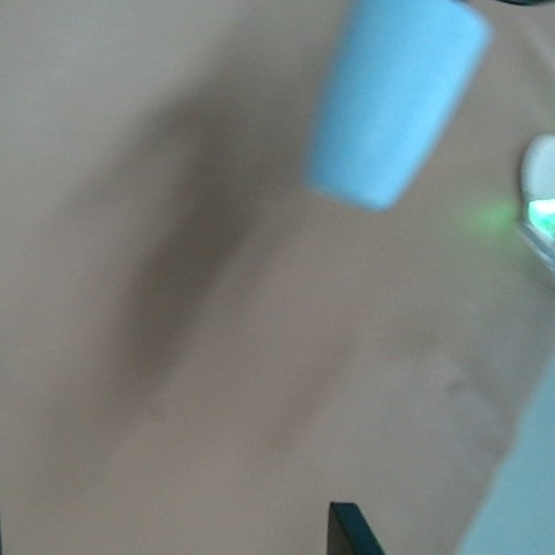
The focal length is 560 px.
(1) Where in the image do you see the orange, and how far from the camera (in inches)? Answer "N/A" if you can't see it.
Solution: N/A
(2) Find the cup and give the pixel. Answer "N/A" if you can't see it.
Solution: [396, 97]
